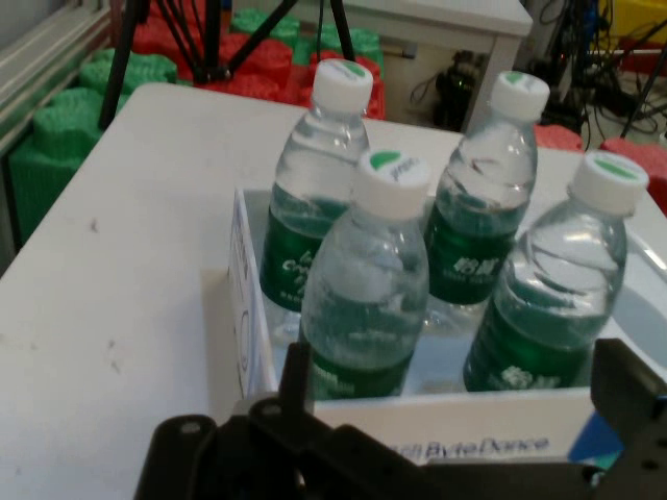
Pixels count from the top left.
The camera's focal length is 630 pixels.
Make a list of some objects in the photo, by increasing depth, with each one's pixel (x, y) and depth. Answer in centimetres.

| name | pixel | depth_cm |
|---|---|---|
| plastic water bottle | [365, 301] | 28.2 |
| plastic water bottle | [558, 289] | 32.2 |
| white cardboard box | [547, 423] | 34.6 |
| plastic water bottle | [311, 190] | 36.7 |
| plastic water bottle | [484, 192] | 39.9 |
| white table | [116, 320] | 43.7 |
| green plastic block | [66, 130] | 75.0 |
| black tripod | [205, 67] | 89.0 |
| green plastic block | [141, 70] | 90.6 |
| red plastic block | [253, 85] | 92.0 |
| red plastic block | [271, 58] | 101.8 |
| green plastic block | [247, 21] | 113.3 |
| white table | [496, 29] | 122.6 |

